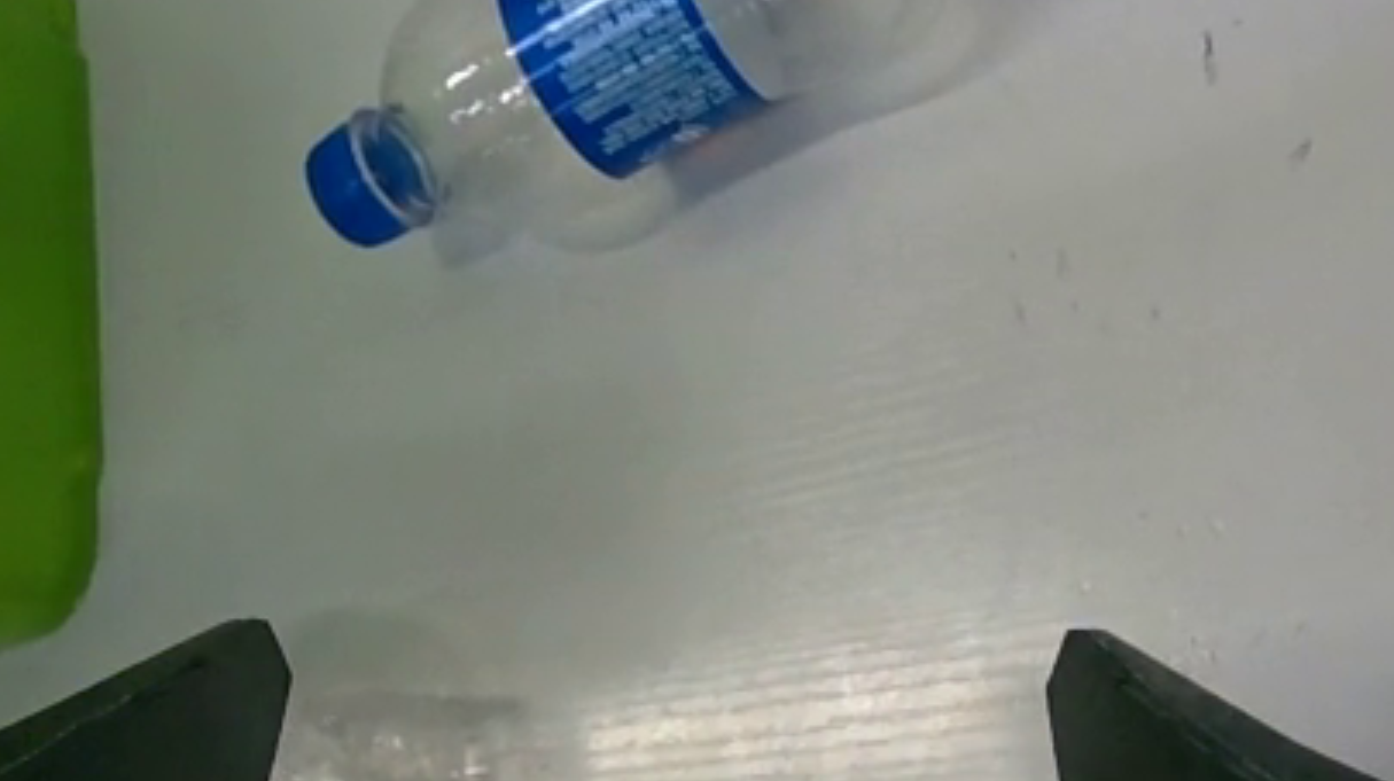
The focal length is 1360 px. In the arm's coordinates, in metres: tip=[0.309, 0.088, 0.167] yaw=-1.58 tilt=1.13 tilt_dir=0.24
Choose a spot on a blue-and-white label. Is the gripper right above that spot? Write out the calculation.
Blue-and-white label: at (607, 36)
Going straight down, the gripper lands at: (1030, 709)
Gap right in the picture ≈ -0.066 m
Gap up in the picture ≈ 0.137 m
Picture right, in the arm's axes = (cos(yaw), sin(yaw)) = (cos(-1.58), sin(-1.58)) = (-0.009, -1.000)
Picture up, in the arm's axes = (-sin(yaw), cos(yaw)) = (1.000, -0.009)
Move = gap right · picture right + gap up · picture up = -0.066 · (-0.009, -1.000) + 0.137 · (1.000, -0.009) = (0.138, 0.065) m
New position = tip + move = (0.309, 0.088) + (0.138, 0.065) = (0.447, 0.153) m
Distance to move = √(0.138² + 0.065²) = 0.153 m
Lined up (within 0.02 m)? 0.153 ≥ 0.02, so no
